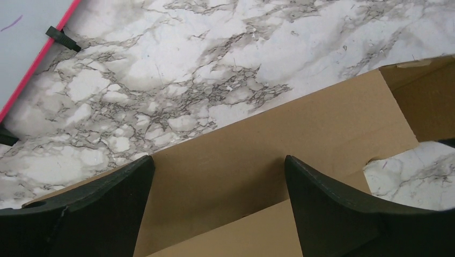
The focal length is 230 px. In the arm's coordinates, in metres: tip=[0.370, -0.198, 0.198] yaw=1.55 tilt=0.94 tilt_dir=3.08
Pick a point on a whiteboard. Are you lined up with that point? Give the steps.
Whiteboard: at (27, 15)
Where the gripper would land if it went straight down: (218, 160)
Error right in the image ≈ -0.228 m
Error up in the image ≈ 0.166 m
Image right, in the arm's axes = (cos(yaw), sin(yaw)) = (cos(1.55), sin(1.55)) = (0.021, 1.000)
Image up, in the arm's axes = (-sin(yaw), cos(yaw)) = (-1.000, 0.021)
Move = error right × image right + error up × image up = -0.228 × (0.021, 1.000) + 0.166 × (-1.000, 0.021) = (-0.171, -0.225) m
Goal = tip + move = (0.370, -0.198) + (-0.171, -0.225) = (0.199, -0.423) m
Length of the move = √((-0.171)² + (-0.225)²) = 0.283 m
Lined up (within 0.02 m)? 0.283 ≥ 0.02, so no
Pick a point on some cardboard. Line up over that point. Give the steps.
Cardboard: at (342, 128)
Where the gripper would land if it went straight down: (218, 160)
Error right in the image ≈ 0.083 m
Error up in the image ≈ 0.022 m
Image right, in the arm's axes = (cos(yaw), sin(yaw)) = (cos(1.55), sin(1.55)) = (0.021, 1.000)
Image up, in the arm's axes = (-sin(yaw), cos(yaw)) = (-1.000, 0.021)
Move = error right × image right + error up × image up = 0.083 × (0.021, 1.000) + 0.022 × (-1.000, 0.021) = (-0.020, 0.083) m
Goal = tip + move = (0.370, -0.198) + (-0.020, 0.083) = (0.350, -0.115) m
Length of the move = √((-0.020)² + 0.083²) = 0.085 m
Already lined up (within 0.02 m)? 0.085 ≥ 0.02, so no
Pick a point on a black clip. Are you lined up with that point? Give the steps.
Black clip: at (54, 33)
Where the gripper would land if it went straight down: (218, 160)
Error right in the image ≈ -0.207 m
Error up in the image ≈ 0.153 m
Image right, in the arm's axes = (cos(yaw), sin(yaw)) = (cos(1.55), sin(1.55)) = (0.021, 1.000)
Image up, in the arm's axes = (-sin(yaw), cos(yaw)) = (-1.000, 0.021)
Move = error right × image right + error up × image up = -0.207 × (0.021, 1.000) + 0.153 × (-1.000, 0.021) = (-0.157, -0.204) m
Goal = tip + move = (0.370, -0.198) + (-0.157, -0.204) = (0.213, -0.402) m
Length of the move = √((-0.157)² + (-0.204)²) = 0.257 m
Lined up (within 0.02 m)? 0.257 ≥ 0.02, so no
